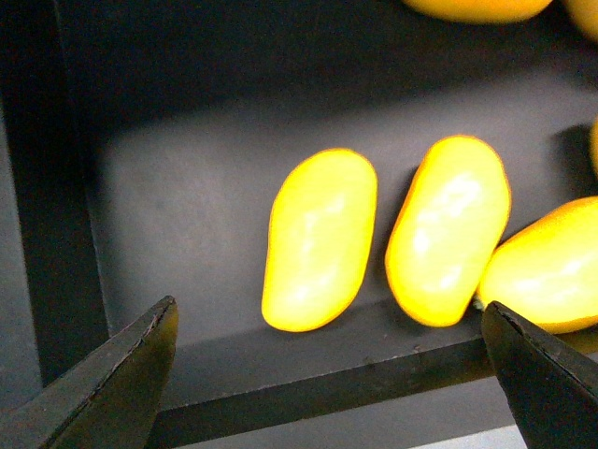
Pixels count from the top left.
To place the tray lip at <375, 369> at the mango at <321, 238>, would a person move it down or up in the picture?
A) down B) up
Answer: B) up
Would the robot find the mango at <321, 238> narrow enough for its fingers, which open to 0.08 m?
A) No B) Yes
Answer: B) Yes
